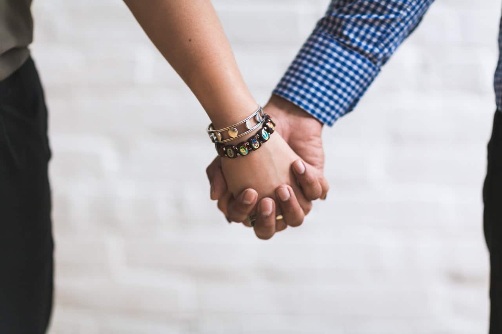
**Question:** would the shirt cuff be more than 20 cm across
Reply YES or NO.
**Answer:** NO

**Question:** What's the spatial distance between the shirt cuff at <326, 78> and the silver bangle bracelet at <233, 128>? Tell me briefly.
**Answer:** About 16.7 cm.

**Question:** I'm curious how long the silver bangle bracelet at <233, 128> is. Tell me briefly.
**Answer:** Around 6.0 cm long.

**Question:** What's your best estimate of how long the colorful beaded bracelet at <248, 143> is? Tell me briefly.
**Answer:** Probably 6.4 cm.

